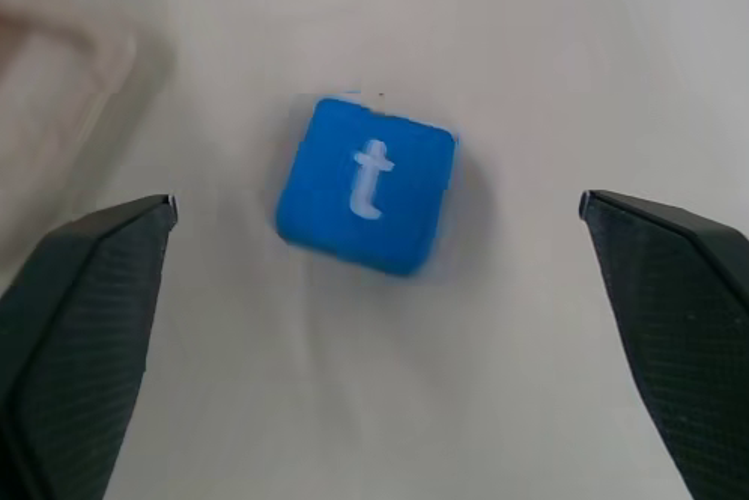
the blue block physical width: 3.1cm
